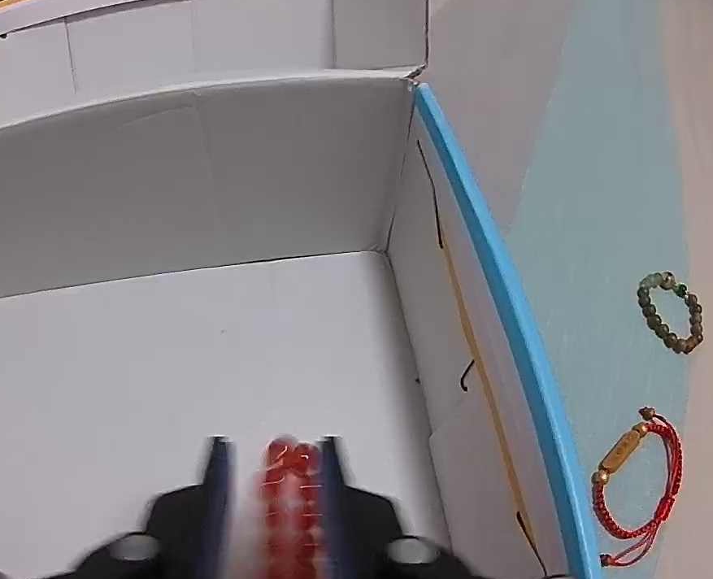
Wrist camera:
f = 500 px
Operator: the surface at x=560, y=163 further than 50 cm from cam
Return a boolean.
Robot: False
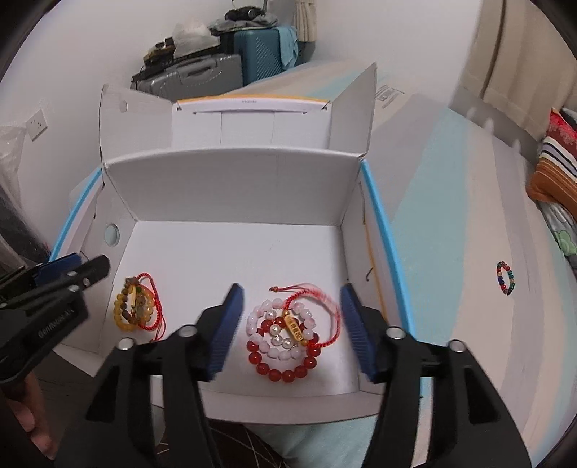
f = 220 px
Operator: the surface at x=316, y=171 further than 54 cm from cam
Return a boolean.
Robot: False
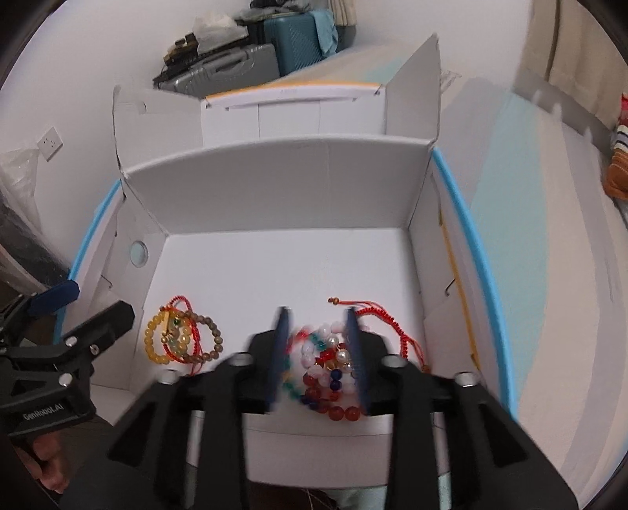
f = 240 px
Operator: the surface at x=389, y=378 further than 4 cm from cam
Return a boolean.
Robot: True
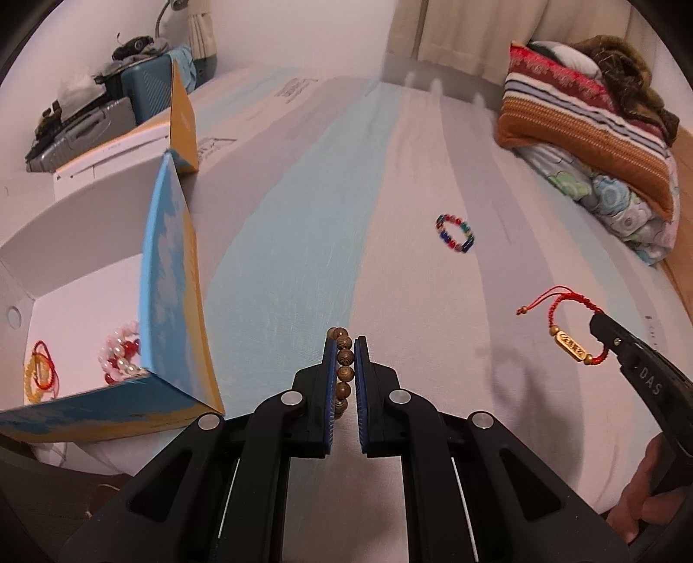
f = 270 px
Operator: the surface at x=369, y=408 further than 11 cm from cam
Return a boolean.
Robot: False
